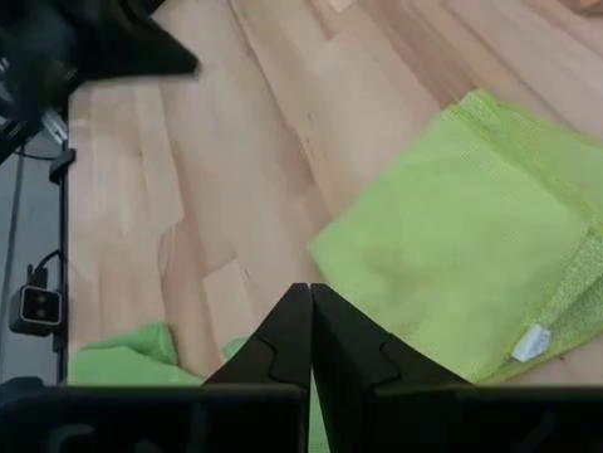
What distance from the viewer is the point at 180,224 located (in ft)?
1.361

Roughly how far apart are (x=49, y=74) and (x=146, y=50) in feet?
0.232

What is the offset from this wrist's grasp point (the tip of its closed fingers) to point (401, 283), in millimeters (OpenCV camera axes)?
(64, 20, 171)

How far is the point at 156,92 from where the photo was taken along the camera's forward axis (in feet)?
1.768

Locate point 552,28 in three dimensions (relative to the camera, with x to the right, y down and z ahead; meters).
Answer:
(0.177, -0.140, 0.297)

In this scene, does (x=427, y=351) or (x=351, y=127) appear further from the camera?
(x=351, y=127)

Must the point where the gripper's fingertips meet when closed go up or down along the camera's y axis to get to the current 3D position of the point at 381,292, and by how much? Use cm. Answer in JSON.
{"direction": "down", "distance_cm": 2.7}

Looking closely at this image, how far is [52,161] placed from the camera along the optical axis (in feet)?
2.017

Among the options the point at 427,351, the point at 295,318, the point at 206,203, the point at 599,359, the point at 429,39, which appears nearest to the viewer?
the point at 295,318

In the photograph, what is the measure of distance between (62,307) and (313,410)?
349 millimetres

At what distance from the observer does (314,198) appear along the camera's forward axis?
0.342m

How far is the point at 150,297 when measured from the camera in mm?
398

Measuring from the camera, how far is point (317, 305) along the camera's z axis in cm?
9.1

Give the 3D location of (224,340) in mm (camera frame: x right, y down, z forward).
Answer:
(-65, 95, 334)

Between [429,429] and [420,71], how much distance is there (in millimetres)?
340

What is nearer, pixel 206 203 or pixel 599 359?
pixel 599 359

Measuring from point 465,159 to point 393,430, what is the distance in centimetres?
27.0

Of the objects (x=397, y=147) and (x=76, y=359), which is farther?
(x=76, y=359)

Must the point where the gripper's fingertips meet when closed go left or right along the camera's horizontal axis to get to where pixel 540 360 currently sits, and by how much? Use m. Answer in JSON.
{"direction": "right", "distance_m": 0.127}

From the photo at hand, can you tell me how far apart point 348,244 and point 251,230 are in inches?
3.79

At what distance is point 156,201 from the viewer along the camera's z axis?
449 millimetres

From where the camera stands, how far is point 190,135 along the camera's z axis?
0.463 metres

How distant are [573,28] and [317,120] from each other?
0.196 m

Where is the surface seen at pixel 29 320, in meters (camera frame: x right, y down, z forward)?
(-0.297, 0.102, 0.420)

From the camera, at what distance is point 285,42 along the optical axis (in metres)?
0.439

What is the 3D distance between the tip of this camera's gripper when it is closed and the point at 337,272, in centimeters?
19.9

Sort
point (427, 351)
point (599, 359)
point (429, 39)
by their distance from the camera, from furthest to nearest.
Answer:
point (429, 39), point (427, 351), point (599, 359)
